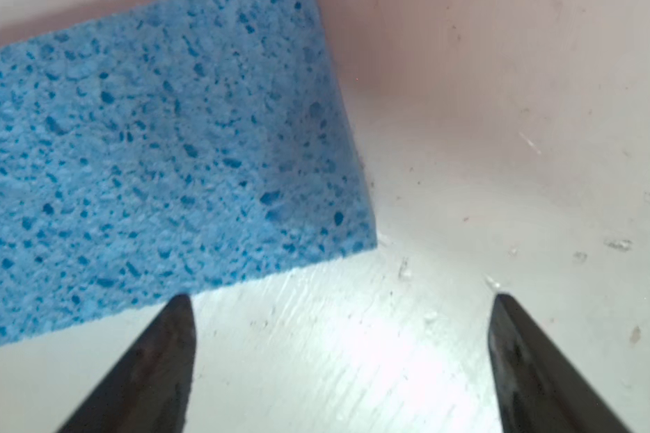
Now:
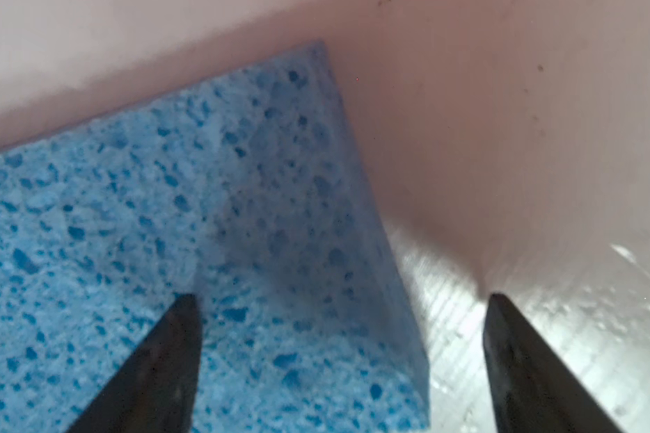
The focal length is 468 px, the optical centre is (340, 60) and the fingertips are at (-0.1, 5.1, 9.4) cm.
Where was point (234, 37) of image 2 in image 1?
out of view
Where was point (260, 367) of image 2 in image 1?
[249, 205]
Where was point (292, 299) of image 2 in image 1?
[279, 146]
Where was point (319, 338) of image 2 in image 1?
[298, 176]
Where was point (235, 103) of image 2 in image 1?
out of view
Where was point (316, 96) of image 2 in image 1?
out of view
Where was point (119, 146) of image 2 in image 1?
[154, 24]
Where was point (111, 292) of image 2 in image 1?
[130, 148]
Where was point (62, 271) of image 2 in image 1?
[89, 131]
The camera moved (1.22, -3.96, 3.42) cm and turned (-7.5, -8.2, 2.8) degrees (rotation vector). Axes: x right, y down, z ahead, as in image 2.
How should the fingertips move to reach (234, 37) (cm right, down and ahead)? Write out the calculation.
In image 1: out of view, so can't triangulate
Estimated depth ≈ 10.1 cm
Right of the camera = (x - centre x) · depth / focal length = (234 - 340) · 10.1 / 468 = -2.3 cm
Down from the camera = (y - centre y) · depth / focal length = (37 - 60) · 10.1 / 468 = -0.5 cm
Offset = (right, down, depth) - fingertips = (-2.3, -0.5, 10.1) - (-0.1, 5.1, 9.4) = (-2.2, -5.6, 0.7) cm
Would closing now pinch that exact spot? no
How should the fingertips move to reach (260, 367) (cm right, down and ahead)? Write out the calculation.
In image 1: (249, 205)
Lens distortion: small
Corrected for the turn = (249, 205) rotated by (7.5, 8.2, -2.8) degrees = (324, 141)
Disparity in y = 141 - 367 = -226 px
Pixels from centre = 141 - 60 = 81 px
Depth = (focal length · move down - pixels from centre · move ahead) / disparity = (468 · (-3.96) - 81 · 3.42) / (-226) = (-1853.28 - 277.02) / (-226) = -2130.3 / (-226) = 9.4 cm
Right of the camera ≈ -1.6 cm
Down from the camera ≈ 5.8 cm
Offset = (right, down, depth) - fingertips = (-1.6, 5.8, 9.4) - (-0.1, 5.1, 9.4) = (-1.5, 0.7, 0.0) cm
Would closing now pinch that exact spot? yes
